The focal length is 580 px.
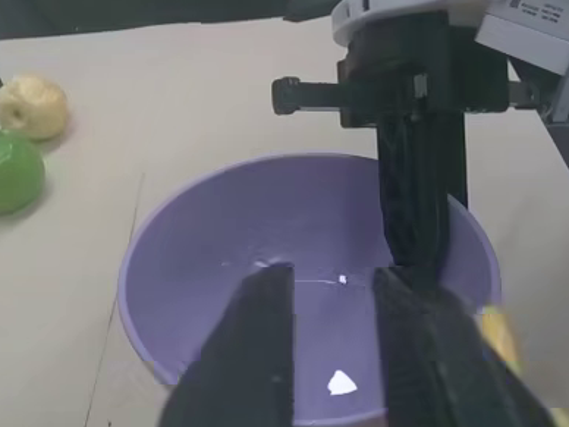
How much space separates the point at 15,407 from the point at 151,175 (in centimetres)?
23.1

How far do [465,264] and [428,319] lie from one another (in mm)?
146

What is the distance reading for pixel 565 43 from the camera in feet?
0.511

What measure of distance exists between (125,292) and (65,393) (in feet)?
0.652

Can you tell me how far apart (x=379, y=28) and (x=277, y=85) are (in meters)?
0.053

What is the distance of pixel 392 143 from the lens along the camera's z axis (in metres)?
0.220

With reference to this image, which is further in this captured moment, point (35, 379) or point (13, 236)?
point (13, 236)

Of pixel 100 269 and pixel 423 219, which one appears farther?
pixel 100 269

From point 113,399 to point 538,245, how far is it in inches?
12.37

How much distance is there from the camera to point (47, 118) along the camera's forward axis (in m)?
0.543

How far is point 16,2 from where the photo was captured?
35.15 inches

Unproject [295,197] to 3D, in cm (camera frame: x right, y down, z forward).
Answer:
(0.5, -0.7, 24.5)

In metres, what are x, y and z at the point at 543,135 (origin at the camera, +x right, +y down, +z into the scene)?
(0.229, -0.069, 0.511)

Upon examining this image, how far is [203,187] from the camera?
0.790 ft

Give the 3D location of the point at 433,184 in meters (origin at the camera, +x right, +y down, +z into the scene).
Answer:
(0.056, -0.011, 0.217)

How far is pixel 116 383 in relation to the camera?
36.5cm

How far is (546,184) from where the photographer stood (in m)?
0.467

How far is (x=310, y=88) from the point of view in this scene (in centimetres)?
24.1

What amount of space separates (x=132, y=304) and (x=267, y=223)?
0.224 ft

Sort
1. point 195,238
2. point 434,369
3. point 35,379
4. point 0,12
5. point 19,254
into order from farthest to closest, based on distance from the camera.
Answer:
point 0,12 → point 19,254 → point 35,379 → point 195,238 → point 434,369

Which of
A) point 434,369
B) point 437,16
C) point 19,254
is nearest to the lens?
point 434,369

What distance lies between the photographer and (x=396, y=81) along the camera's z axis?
21.2 cm

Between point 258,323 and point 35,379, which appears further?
point 35,379
